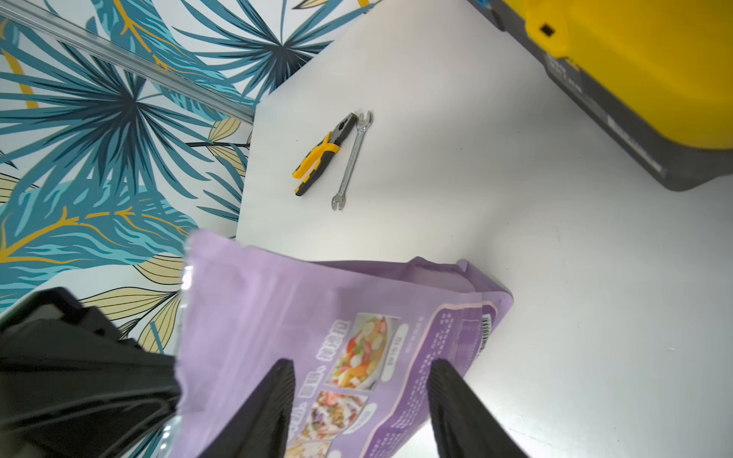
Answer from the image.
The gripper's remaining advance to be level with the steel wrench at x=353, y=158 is 34.1 cm.
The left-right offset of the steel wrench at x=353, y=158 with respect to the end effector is 1.4 cm left.
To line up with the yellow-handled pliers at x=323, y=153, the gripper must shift left.
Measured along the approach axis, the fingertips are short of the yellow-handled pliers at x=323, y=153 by 38.0 cm.
